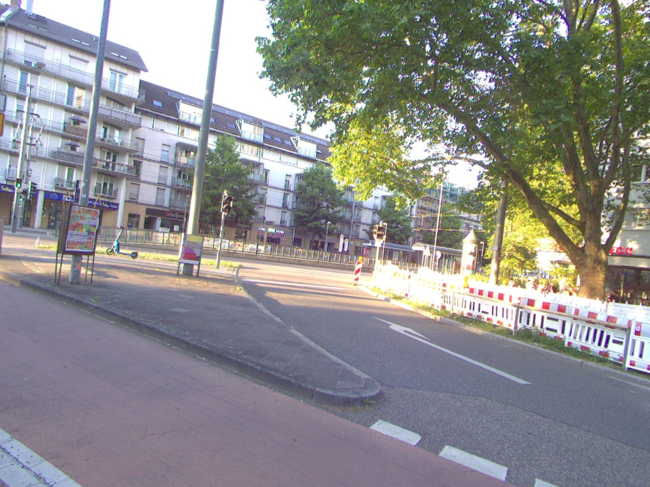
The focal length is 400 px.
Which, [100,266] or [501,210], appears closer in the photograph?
[100,266]

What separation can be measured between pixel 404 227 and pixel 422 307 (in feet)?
178

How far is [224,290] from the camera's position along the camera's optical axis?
424 inches

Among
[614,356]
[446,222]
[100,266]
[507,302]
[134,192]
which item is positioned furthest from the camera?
[446,222]

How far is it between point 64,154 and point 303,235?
33316 mm

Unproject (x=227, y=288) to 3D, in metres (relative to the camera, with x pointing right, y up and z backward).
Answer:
(-2.72, -1.23, -11.24)

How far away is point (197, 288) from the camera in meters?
10.3

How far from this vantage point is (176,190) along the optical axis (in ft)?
175

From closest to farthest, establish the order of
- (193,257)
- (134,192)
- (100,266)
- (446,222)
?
(100,266)
(193,257)
(134,192)
(446,222)

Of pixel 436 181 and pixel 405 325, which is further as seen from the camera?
pixel 436 181

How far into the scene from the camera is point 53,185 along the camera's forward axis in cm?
4275

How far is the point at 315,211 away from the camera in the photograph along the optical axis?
59.8 meters

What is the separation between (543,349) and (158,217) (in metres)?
51.2

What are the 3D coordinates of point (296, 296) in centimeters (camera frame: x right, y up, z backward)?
(-88, -159, -1238)

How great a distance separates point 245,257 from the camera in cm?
3196

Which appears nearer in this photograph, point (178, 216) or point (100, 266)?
point (100, 266)

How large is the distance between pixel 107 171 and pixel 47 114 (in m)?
7.44

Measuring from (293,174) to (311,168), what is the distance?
3598mm

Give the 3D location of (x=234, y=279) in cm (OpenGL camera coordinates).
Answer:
(-323, -122, -1434)

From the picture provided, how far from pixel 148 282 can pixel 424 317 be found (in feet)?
25.5

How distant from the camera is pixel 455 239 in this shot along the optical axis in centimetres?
7594

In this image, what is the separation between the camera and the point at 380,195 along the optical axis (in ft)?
242

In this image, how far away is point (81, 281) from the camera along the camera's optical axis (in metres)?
8.39
